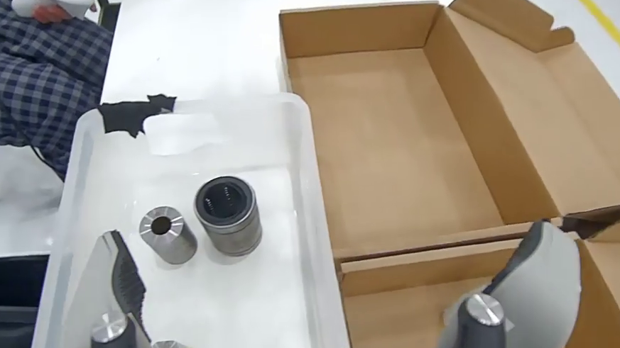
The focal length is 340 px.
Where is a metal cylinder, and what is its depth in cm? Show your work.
Location: (166, 234)
Opposite edges: (147, 212), (192, 257)
Apparent size = sqrt((192 - 147)^2 + (257 - 212)^2) = 64 px
Physical size ≈ 5.9 cm
Depth = focal length * physical size / apparent size = 340 * 5.9 / 64 = 31.3 cm
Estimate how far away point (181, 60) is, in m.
0.464
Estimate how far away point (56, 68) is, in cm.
55.2
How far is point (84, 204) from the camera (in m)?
0.269
